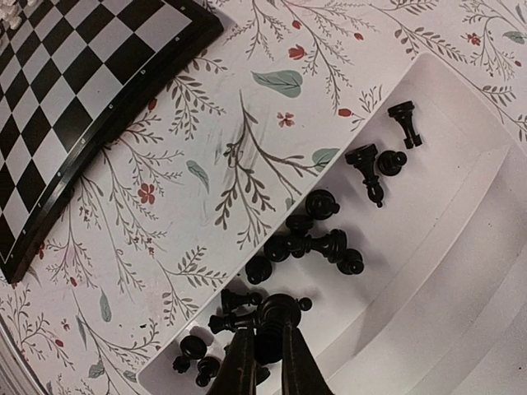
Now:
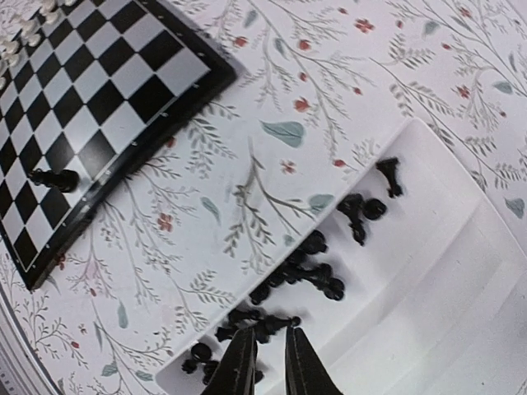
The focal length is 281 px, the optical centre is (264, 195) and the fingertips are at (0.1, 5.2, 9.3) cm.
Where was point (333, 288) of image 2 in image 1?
[348, 260]
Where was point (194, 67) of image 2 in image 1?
[175, 20]
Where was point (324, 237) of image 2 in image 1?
[334, 198]
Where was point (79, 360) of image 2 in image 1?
[65, 360]
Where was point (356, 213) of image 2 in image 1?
[371, 166]
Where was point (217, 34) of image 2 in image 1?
out of view
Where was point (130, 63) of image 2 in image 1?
[109, 27]
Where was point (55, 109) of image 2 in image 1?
[33, 85]
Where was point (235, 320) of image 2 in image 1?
[231, 306]
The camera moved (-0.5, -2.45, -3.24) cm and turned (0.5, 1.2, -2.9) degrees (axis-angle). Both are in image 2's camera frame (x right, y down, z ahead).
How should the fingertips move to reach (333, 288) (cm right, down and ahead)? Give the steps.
In image 1: (348, 260)
Lens distortion: too large to triangulate
Depth: about 18.4 cm
Right of the camera: about 4.7 cm
Down from the camera: about 6.5 cm
From the fingertips = (right, down, depth) - fingertips = (4.7, 6.5, 18.4) - (0.1, 5.2, 9.3) = (4.6, 1.3, 9.1) cm
Between the fingers? no
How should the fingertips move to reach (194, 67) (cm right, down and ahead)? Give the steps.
In image 1: (175, 20)
Lens distortion: too large to triangulate
Depth: about 19.5 cm
Right of the camera: about -5.4 cm
Down from the camera: about -9.8 cm
From the fingertips = (right, down, depth) - fingertips = (-5.4, -9.8, 19.5) - (0.1, 5.2, 9.3) = (-5.5, -15.0, 10.2) cm
Between the fingers? no
